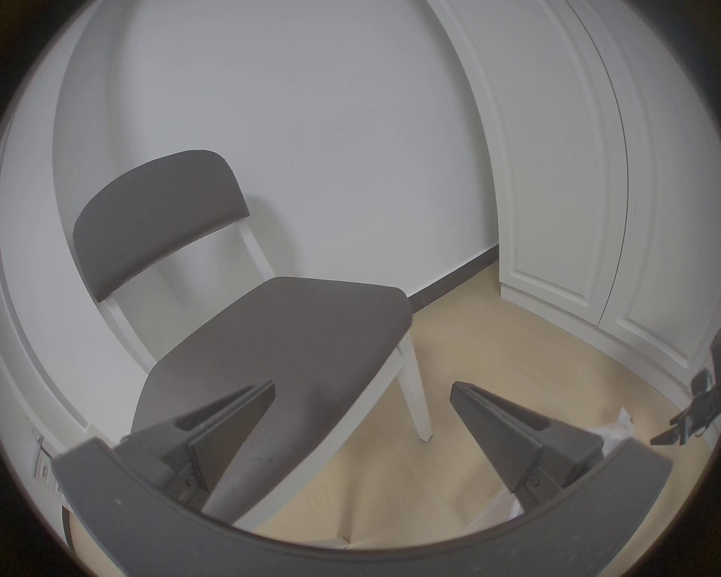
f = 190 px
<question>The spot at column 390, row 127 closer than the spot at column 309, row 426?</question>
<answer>No.</answer>
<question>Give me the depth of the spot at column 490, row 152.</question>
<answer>451 millimetres.</answer>
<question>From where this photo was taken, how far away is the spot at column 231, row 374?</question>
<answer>169 millimetres.</answer>
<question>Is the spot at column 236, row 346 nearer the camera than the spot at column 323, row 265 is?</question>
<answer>Yes.</answer>
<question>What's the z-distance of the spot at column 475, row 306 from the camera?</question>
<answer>733 millimetres.</answer>
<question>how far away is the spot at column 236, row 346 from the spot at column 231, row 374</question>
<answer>55 millimetres.</answer>
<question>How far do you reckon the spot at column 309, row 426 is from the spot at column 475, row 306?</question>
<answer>806 millimetres.</answer>
